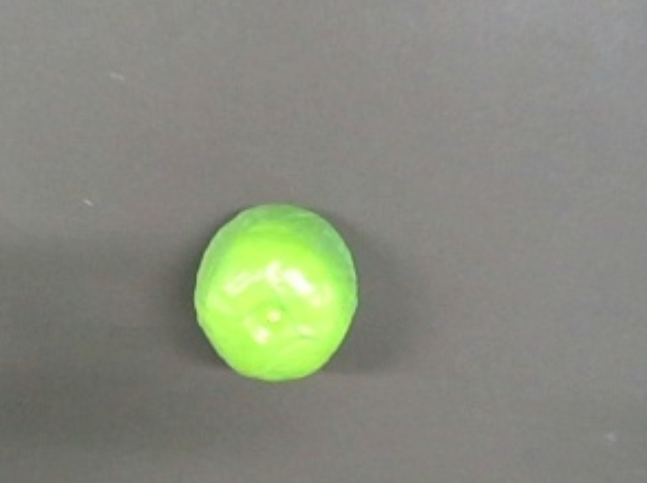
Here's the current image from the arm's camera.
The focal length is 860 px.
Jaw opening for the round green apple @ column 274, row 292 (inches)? 2.7 in.
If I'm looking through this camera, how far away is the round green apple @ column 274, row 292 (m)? 0.348 m.
